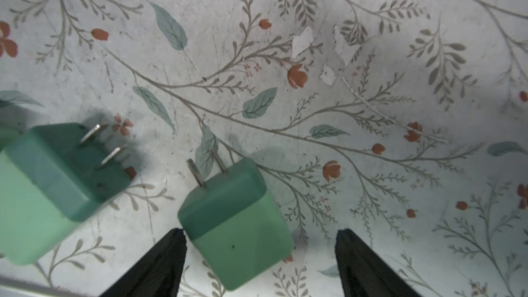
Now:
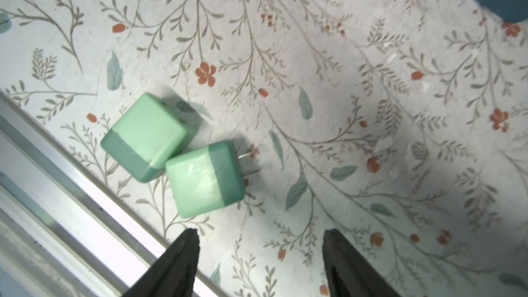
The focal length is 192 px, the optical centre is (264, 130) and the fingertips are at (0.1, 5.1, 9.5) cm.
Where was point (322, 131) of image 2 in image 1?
[210, 57]
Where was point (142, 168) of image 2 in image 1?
out of view
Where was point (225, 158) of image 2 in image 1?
[39, 155]
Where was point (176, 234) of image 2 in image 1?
[66, 277]
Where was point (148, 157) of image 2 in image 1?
out of view
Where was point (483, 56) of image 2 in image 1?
out of view
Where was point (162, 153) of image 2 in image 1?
out of view
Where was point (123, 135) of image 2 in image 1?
out of view
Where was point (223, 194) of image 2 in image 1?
[64, 208]
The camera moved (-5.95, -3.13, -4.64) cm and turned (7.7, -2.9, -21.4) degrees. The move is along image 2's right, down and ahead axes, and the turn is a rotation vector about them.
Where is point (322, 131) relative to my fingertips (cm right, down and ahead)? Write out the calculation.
In image 1: (210, 57)
Lens distortion: small
Without the rotation = (210, 57) rotated by (-7.7, 2.9, 21.4) degrees = (246, 73)
Disparity in x = 246 - 322 = -76 px
Pixels from centre = 246 - 264 = -18 px
Depth = (focal length × move right - pixels from centre × move ahead) / disparity = (192 × (-5.95) - (-18) × (-4.64)) / (-76) = (-1142.4 - 83.52) / (-76) = -1225.92 / (-76) = 16.1 cm
Right of the camera = (x - centre x) × depth / focal length = (322 - 264) × 16.1 / 192 = 4.9 cm
Down from the camera = (y - centre y) × depth / focal length = (131 - 130) × 16.1 / 192 = 0.1 cm
From the fingertips = (right, down, depth) - fingertips = (4.9, 0.1, 16.1) - (0.1, 5.1, 9.5) = (4.8, -5.0, 6.6) cm
Would closing now pinch that exact spot? no
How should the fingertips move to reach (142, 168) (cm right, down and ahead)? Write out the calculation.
In image 1: out of view, so can't triangulate
Depth ≈ 12.6 cm
Right of the camera ≈ -8.0 cm
Down from the camera ≈ 2.3 cm
From the fingertips = (right, down, depth) - fingertips = (-8.0, 2.3, 12.6) - (0.1, 5.1, 9.5) = (-8.1, -2.8, 3.1) cm
Would closing now pinch that exact spot? no
